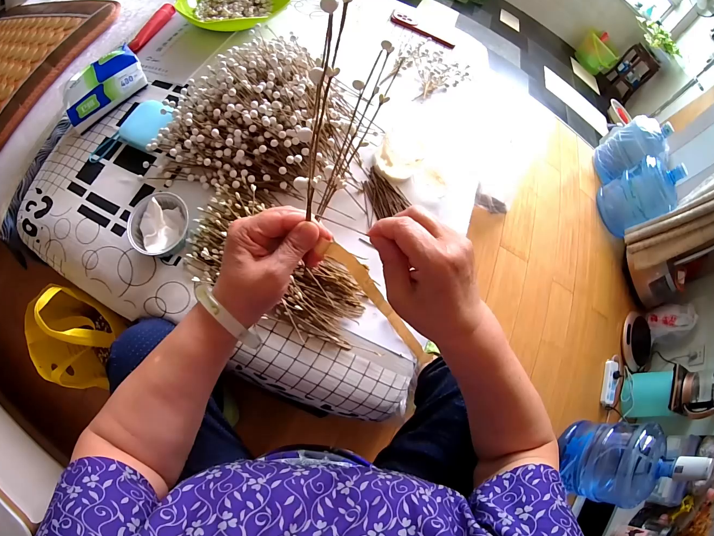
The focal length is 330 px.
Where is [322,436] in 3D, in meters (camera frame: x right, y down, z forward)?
(-0.078, 0.416, 0.739)

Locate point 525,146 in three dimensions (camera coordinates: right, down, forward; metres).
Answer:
(0.680, -0.478, 1.141)

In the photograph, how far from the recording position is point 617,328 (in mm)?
1102

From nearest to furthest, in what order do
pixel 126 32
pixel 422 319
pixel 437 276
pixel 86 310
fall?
pixel 437 276, pixel 422 319, pixel 126 32, pixel 86 310

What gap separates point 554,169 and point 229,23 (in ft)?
4.252

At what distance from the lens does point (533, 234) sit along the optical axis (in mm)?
1058

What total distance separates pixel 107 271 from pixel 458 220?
0.517 metres

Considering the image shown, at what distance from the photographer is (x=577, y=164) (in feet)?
4.157

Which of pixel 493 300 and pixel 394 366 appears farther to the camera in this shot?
pixel 493 300

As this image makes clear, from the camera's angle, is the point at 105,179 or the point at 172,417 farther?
the point at 105,179

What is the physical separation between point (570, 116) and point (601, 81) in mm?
1182

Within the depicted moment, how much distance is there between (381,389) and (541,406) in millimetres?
201

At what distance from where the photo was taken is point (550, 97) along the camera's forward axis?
1.402 m

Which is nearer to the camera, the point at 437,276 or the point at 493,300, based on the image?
the point at 437,276

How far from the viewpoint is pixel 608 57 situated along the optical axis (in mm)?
1552

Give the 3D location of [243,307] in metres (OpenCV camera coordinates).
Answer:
(-0.092, 0.033, 0.257)

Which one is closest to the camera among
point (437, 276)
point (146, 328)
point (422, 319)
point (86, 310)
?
point (437, 276)

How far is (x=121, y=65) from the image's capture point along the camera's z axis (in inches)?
13.57

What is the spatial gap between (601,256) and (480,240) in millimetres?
706

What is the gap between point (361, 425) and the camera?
745 mm

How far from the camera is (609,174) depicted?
47.26 inches

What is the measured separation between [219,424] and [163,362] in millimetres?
146

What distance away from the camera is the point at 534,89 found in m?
1.384
